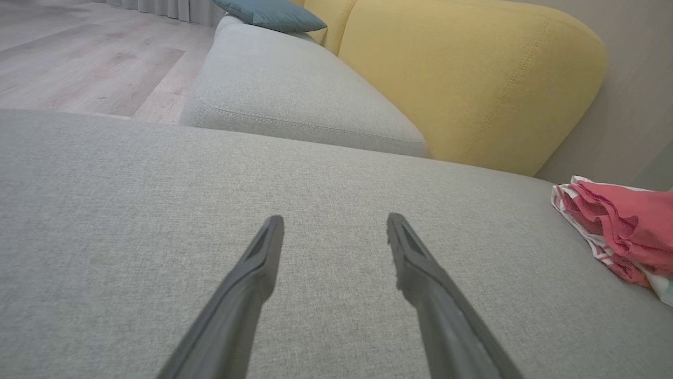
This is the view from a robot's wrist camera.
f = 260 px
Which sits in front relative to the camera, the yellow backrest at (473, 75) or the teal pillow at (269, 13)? the yellow backrest
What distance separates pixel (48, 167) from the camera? 19.5 cm
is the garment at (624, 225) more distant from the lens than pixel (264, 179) yes
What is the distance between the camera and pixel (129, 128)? 28.3 cm
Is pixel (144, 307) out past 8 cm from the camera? yes
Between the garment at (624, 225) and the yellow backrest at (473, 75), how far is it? 44.5 cm
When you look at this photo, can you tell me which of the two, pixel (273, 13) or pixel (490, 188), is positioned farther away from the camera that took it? pixel (273, 13)
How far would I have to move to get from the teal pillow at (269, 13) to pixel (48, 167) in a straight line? 147.7 cm
